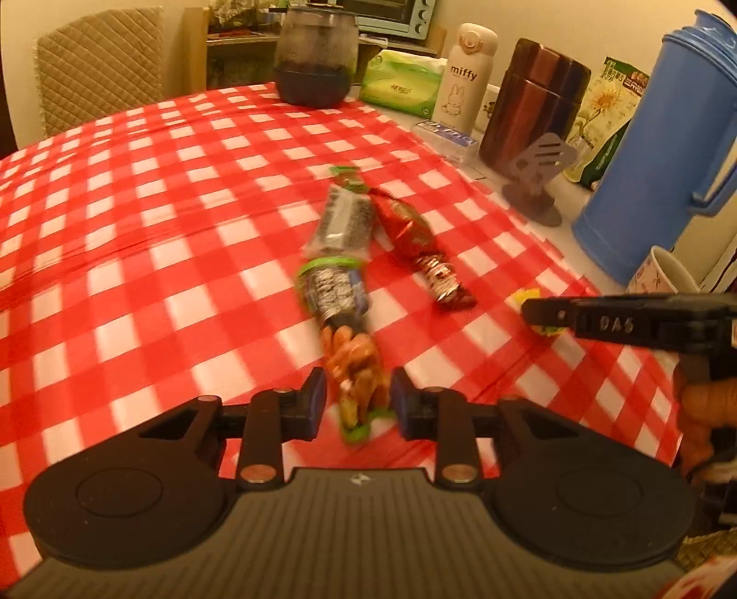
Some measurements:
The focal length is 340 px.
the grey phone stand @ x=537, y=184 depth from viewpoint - 0.337 metres
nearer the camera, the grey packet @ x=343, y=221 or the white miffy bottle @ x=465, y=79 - the grey packet
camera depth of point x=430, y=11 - 1.002 metres
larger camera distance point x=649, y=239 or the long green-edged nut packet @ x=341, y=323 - point x=649, y=239
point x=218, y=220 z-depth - 0.262 metres
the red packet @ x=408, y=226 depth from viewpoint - 0.248 metres
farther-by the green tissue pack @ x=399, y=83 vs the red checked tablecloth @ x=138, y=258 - 0.291 metres
